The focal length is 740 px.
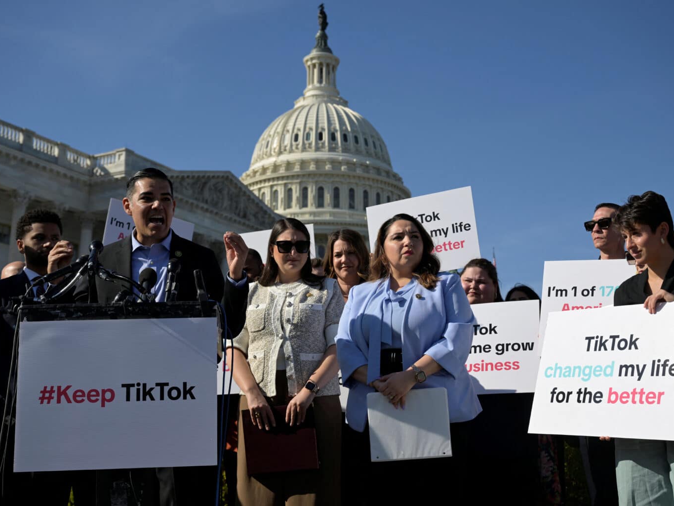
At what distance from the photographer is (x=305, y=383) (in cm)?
413

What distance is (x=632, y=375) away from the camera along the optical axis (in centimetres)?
343

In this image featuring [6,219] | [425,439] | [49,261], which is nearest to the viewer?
[425,439]

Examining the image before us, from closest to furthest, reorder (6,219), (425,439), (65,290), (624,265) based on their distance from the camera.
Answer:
(65,290)
(425,439)
(624,265)
(6,219)

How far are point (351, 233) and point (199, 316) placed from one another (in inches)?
111

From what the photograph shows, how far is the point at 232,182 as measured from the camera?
50.0m

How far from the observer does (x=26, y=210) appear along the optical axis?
34.4m

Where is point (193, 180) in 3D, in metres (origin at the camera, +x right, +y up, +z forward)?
(-8.88, 4.52, 45.99)

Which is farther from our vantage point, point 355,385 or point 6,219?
point 6,219

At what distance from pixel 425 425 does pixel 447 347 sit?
405mm

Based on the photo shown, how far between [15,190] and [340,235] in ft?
103

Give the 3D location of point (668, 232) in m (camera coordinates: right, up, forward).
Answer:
(1.64, 0.10, 3.63)

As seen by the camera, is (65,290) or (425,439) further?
(425,439)

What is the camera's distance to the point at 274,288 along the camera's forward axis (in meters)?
4.44

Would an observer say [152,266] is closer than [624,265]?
Yes

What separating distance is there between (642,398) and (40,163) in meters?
34.8

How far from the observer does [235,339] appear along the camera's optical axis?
4405 mm

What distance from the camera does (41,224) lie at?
204 inches

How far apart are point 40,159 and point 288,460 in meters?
33.8

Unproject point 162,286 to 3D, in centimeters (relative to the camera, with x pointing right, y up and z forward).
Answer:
(-82, -16, 349)

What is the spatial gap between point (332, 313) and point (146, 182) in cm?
140

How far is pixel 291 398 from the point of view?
13.6 feet

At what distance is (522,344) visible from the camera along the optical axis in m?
5.63
